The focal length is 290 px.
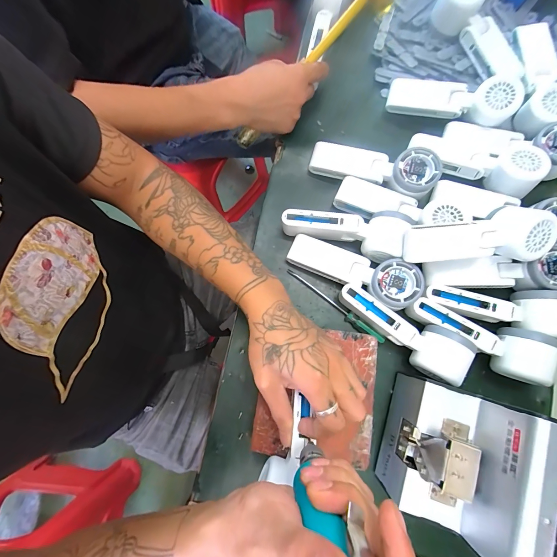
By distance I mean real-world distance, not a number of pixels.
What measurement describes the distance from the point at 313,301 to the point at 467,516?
0.26 meters

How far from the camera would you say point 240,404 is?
1.199ft

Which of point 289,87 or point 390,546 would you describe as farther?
point 289,87

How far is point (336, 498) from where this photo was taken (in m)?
0.17

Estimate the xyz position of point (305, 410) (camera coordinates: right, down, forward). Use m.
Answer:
(0.027, 0.133, 0.293)

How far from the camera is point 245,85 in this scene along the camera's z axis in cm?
37.2

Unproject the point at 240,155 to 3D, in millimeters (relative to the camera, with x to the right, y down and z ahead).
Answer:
(-87, -283, 661)

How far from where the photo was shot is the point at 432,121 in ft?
1.44

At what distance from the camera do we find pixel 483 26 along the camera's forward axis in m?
0.41

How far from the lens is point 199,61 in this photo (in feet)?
1.96

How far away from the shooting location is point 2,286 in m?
0.21

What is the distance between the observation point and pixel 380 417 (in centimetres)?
36.2

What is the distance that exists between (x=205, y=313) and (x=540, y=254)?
503mm

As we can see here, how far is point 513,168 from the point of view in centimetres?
36.7

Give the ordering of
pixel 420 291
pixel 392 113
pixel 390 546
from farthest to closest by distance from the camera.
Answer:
pixel 392 113 > pixel 420 291 > pixel 390 546

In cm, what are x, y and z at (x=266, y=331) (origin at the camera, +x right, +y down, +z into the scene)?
(-1.1, 5.2, 28.4)

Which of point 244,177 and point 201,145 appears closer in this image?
point 201,145

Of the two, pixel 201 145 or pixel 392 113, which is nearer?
pixel 392 113

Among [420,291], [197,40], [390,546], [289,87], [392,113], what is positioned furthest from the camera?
[197,40]

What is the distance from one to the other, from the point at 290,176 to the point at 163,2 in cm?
44.0

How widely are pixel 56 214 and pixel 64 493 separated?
0.98m

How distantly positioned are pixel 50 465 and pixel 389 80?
1368 mm

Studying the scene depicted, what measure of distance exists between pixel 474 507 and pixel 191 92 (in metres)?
0.55
